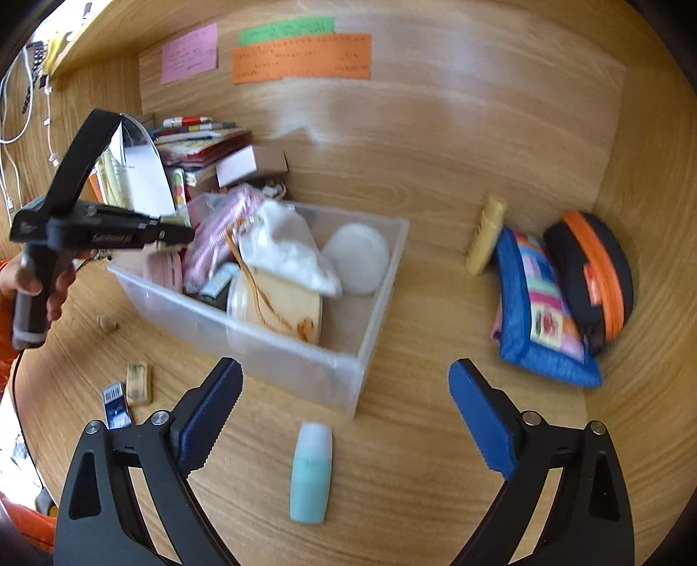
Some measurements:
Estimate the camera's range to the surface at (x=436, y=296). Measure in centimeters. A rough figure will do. About 29 centimeters.
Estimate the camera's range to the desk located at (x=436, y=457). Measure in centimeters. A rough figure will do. About 16 centimeters.
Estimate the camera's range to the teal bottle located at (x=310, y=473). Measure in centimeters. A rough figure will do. About 14 centimeters.
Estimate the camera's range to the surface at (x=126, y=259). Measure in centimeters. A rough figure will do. About 21 centimeters.
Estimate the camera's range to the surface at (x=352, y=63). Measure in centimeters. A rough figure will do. About 24 centimeters.
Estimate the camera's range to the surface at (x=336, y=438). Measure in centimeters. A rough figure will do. About 17 centimeters.
